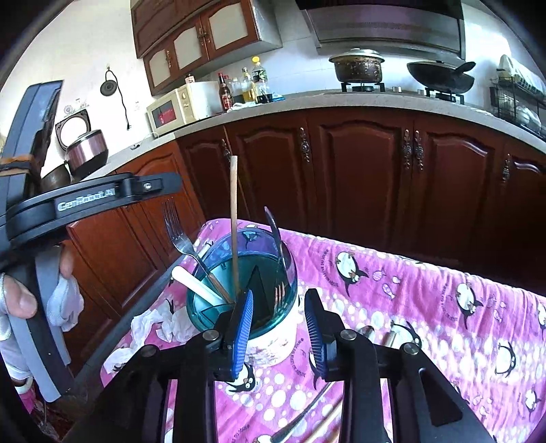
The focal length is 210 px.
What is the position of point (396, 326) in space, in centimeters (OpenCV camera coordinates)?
(16.7, 11.6, 23.9)

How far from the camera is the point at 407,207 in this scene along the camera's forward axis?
2.362ft

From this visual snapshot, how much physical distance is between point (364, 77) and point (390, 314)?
0.90 meters

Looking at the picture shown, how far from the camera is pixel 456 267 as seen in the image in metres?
0.73

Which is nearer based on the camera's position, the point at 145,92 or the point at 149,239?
the point at 149,239

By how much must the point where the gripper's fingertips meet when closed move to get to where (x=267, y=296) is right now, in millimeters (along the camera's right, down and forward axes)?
(-10, 27, 112)

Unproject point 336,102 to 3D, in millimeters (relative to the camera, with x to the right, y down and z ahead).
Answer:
(212, -486, 594)

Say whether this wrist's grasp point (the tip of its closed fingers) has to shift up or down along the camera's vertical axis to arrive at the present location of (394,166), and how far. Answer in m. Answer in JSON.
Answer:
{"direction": "up", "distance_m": 0.316}

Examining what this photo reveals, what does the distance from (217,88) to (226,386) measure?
5.451 ft

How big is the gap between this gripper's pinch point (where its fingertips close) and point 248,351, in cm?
9.5

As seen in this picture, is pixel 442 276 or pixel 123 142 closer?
pixel 442 276

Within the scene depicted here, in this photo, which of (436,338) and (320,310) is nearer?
(320,310)

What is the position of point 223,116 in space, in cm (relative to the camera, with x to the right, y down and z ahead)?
(-24.1, -58.1, 82.8)

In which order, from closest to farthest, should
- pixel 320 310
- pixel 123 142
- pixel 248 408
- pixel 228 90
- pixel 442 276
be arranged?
1. pixel 320 310
2. pixel 248 408
3. pixel 442 276
4. pixel 228 90
5. pixel 123 142

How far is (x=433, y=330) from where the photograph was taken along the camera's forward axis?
20.9cm

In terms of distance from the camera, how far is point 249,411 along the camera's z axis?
0.19m

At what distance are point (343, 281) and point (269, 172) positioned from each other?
2.483 ft

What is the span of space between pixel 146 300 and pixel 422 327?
1.31 meters

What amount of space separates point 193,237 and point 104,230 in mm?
630

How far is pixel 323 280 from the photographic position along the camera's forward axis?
31.1 centimetres

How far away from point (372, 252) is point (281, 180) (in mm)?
720

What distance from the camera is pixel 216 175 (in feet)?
3.58

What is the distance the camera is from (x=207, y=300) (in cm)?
22.6

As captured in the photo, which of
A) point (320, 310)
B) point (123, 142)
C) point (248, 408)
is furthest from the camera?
point (123, 142)

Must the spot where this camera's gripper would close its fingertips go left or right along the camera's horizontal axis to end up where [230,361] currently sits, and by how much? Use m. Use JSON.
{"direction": "left", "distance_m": 0.017}

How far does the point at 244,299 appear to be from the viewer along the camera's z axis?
0.358 feet

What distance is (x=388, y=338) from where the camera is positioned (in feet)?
0.76
